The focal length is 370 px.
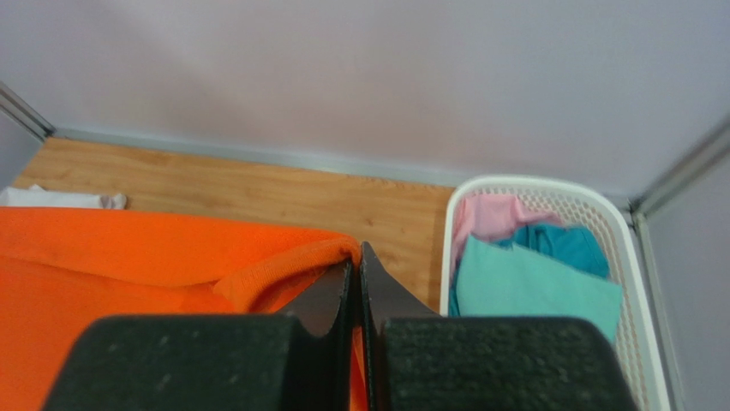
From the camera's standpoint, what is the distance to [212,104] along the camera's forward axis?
0.627 meters

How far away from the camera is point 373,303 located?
0.085m

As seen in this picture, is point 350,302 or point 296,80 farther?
point 296,80

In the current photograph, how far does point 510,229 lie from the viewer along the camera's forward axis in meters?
0.563

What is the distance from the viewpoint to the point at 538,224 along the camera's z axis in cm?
55.4

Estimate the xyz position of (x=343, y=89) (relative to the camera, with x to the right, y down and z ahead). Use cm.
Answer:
(-2.6, -16.8, 54.4)

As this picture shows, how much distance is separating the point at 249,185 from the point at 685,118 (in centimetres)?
67.1

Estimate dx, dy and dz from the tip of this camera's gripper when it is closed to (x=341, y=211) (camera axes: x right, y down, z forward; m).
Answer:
(-0.033, -0.002, 0.499)

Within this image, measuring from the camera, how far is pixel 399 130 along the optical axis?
0.594m

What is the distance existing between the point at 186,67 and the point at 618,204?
0.748 meters

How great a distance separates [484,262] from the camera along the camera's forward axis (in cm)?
50.9

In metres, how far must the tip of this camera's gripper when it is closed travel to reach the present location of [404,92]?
0.421

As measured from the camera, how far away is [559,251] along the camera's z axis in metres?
0.528

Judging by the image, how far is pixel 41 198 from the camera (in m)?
0.694

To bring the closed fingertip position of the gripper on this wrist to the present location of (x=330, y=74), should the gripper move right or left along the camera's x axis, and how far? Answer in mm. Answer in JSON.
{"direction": "left", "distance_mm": 42}

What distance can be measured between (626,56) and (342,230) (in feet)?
1.479

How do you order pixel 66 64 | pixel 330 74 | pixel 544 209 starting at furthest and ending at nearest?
pixel 66 64
pixel 544 209
pixel 330 74

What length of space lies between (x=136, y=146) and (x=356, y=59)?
0.543m

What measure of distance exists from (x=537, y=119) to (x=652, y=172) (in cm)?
21.9

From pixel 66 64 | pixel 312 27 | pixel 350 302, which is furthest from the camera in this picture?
pixel 66 64

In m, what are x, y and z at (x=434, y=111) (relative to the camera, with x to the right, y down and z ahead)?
(0.110, -0.135, 0.545)

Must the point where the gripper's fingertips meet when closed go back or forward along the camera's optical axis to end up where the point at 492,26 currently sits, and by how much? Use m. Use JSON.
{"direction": "forward", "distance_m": 0.271}

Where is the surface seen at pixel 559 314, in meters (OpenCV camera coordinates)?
(0.260, 0.146, 0.479)

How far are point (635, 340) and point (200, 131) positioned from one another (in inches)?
29.43

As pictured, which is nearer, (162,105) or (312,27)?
(312,27)

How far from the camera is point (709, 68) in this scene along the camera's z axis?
16.25 inches
